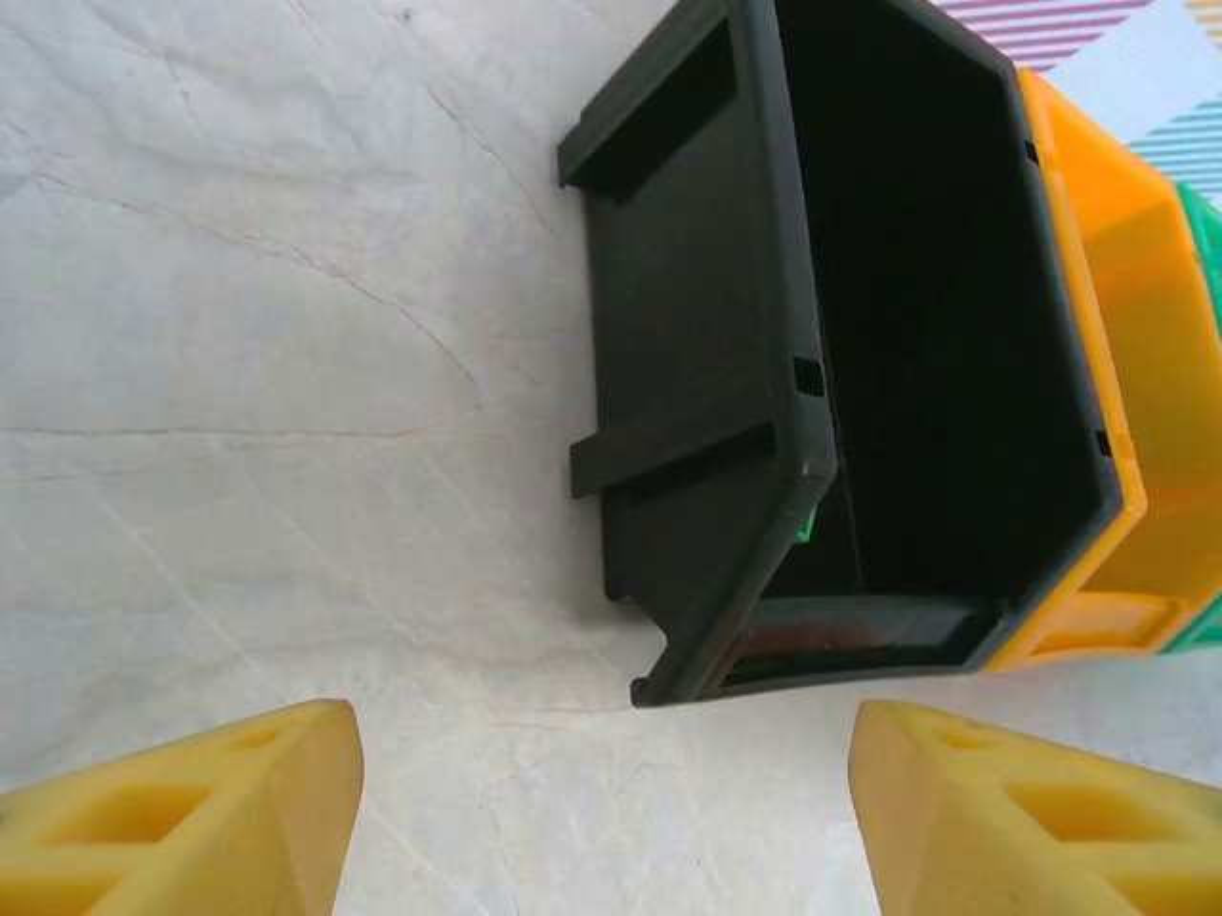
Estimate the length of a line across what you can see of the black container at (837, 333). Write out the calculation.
Actual span ~ 12.9 cm
Opposite edges: (595, 360), (1070, 308)
Span in the image = sqrt((1070 - 595)**2 + (360 - 308)**2) = 478 px
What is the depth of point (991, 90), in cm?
21.9
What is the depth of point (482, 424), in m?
0.18
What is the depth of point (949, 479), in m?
0.22
